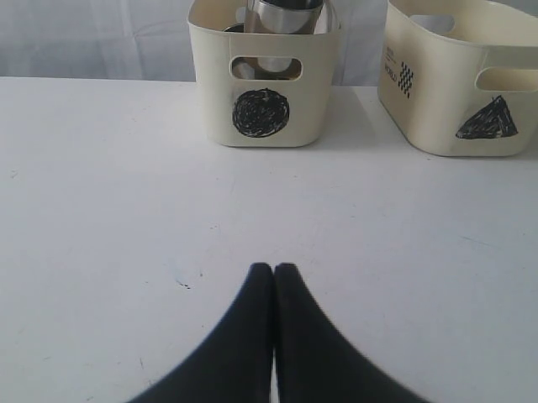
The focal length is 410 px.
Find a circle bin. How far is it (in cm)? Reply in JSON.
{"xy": [249, 112], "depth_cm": 47.9}
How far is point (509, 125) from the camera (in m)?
0.479
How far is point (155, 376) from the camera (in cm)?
26.8
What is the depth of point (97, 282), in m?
0.330
